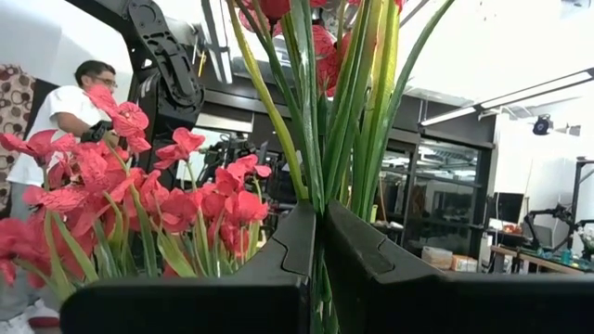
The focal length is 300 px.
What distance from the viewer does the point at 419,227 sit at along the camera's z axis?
472.3 centimetres

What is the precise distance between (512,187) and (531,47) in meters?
2.173

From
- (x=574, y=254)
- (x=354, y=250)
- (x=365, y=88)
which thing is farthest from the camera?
(x=574, y=254)

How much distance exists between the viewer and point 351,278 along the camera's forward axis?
0.073 m

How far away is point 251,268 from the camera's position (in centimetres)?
6.0

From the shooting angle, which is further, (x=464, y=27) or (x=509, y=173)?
(x=509, y=173)

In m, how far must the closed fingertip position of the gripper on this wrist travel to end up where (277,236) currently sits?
0.037

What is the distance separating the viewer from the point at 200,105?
0.352m

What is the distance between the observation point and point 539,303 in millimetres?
34

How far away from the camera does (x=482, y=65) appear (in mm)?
3408

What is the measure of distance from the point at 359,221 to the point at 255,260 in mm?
35

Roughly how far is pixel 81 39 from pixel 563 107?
19.830ft

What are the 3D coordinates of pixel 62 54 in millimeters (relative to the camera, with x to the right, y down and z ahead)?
(-2465, -1158, 3145)

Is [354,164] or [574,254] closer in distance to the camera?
[354,164]

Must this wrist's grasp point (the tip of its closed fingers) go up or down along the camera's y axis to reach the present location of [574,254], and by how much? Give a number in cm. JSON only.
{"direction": "down", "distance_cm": 77.7}

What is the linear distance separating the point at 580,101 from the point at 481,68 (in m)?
1.619

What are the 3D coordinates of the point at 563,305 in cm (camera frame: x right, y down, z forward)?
(3.1, 1.6, 3.4)

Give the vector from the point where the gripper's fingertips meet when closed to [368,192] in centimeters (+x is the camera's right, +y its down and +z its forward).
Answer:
(1.7, -0.7, 0.6)

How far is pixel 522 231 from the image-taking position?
3.134 metres

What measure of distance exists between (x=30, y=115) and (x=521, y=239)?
5114 mm

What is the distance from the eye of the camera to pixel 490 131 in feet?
15.853

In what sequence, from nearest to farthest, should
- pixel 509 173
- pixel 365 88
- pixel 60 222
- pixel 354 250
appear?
pixel 354 250 < pixel 365 88 < pixel 60 222 < pixel 509 173

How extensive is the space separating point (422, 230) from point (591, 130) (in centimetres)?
242.1

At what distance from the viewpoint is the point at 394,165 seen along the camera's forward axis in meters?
4.718

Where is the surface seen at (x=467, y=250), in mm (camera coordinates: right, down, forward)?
(2732, 1373, 4738)

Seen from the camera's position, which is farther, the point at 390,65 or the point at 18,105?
the point at 18,105

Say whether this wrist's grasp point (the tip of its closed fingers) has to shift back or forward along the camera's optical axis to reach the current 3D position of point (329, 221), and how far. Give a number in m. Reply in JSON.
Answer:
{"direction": "back", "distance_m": 0.019}
